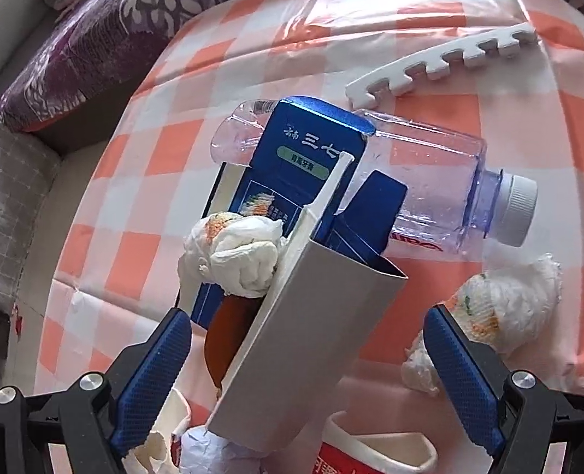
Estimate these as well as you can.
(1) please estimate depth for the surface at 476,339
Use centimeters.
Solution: 11.8 centimeters
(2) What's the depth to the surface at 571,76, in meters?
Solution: 0.148 meters
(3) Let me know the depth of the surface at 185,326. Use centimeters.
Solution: 11.0 centimeters
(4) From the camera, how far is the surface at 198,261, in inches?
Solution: 5.8 inches
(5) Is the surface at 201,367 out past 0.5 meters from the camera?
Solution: no
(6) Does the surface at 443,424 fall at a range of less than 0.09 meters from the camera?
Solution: no
